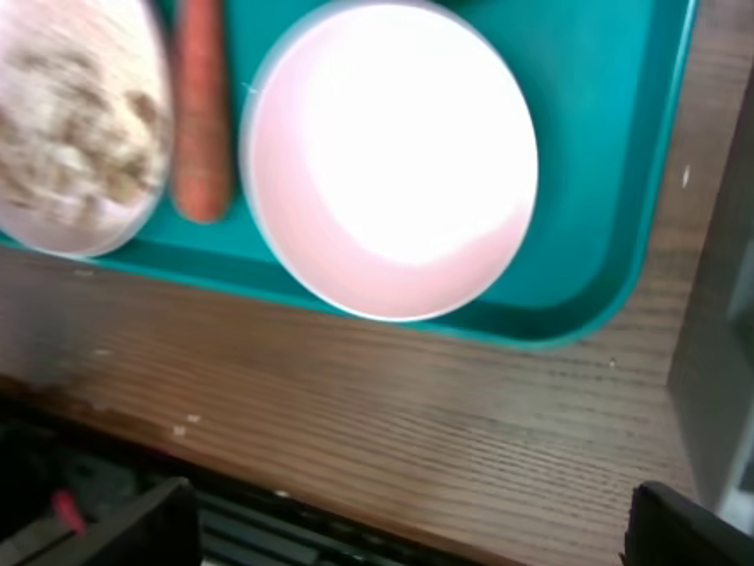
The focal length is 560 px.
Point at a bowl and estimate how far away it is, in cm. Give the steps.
Pixel: (391, 160)
Opposite edges: (240, 161), (536, 161)
Size in the image = 536 - 240 = 296 px
True size: about 12.0 cm
Depth = focal length * true size / size in the image = 560 * 12.0 / 296 = 22.7 cm
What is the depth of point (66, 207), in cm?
33.3
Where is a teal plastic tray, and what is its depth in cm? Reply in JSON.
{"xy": [594, 52], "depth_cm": 21.8}
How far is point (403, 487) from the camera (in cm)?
32.1
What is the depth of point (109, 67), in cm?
28.4
